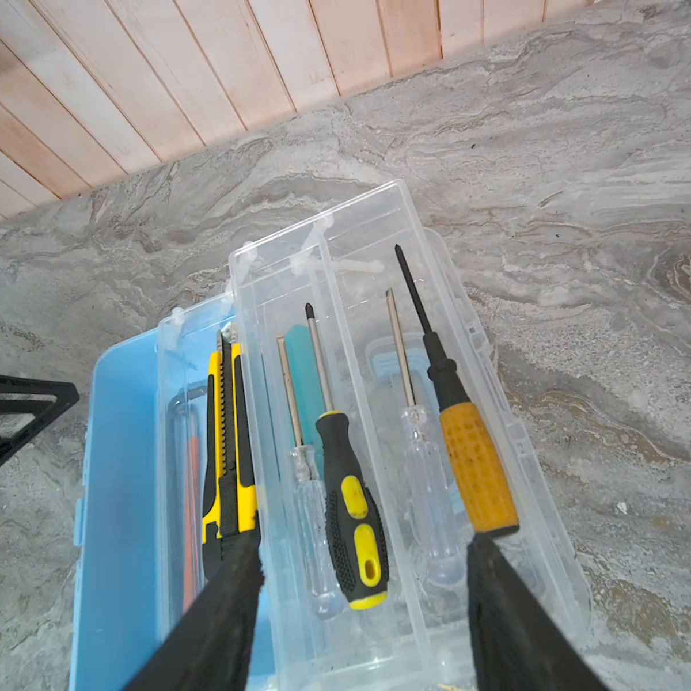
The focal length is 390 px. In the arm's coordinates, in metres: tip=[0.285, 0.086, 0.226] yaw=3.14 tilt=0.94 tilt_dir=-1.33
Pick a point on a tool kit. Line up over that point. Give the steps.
Tool kit: at (341, 437)
Going straight down, the gripper lands at: (418, 545)
Error right in the image ~ -0.035 m
Error up in the image ~ 0.047 m
Image right, in the arm's axes = (cos(yaw), sin(yaw)) = (cos(3.14), sin(3.14)) = (-1.000, 0.002)
Image up, in the arm's axes = (-sin(yaw), cos(yaw)) = (-0.002, -1.000)
Move = error right * image right + error up * image up = -0.035 * (-1.000, 0.002) + 0.047 * (-0.002, -1.000) = (0.035, -0.047) m
Target = tip + move = (0.285, 0.086) + (0.035, -0.047) = (0.320, 0.039) m
Length of the move = sqrt(0.035**2 + (-0.047)**2) = 0.059 m
Lined up already (within 0.02 m)? 0.059 >= 0.02, so no
